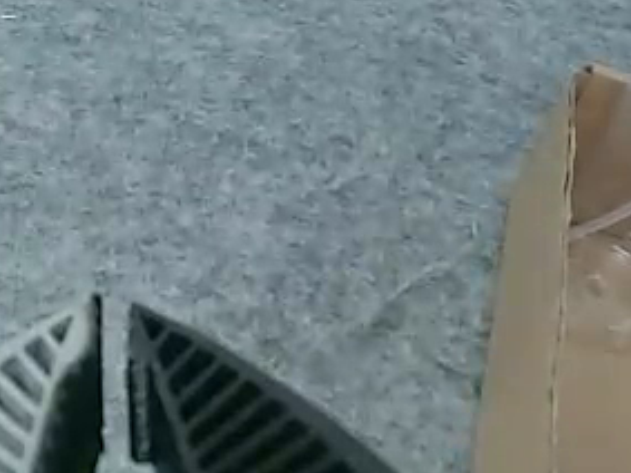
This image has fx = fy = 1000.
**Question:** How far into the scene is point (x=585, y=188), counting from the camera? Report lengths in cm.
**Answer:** approximately 29.9 cm

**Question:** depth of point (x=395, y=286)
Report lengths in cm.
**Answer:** approximately 27.6 cm

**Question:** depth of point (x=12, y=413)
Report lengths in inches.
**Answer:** approximately 4.1 in

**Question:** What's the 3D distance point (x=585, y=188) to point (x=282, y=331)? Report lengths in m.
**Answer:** approximately 0.103 m

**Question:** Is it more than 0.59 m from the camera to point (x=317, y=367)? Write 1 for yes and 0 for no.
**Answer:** 0

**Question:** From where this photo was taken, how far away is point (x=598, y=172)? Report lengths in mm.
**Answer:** approximately 295 mm

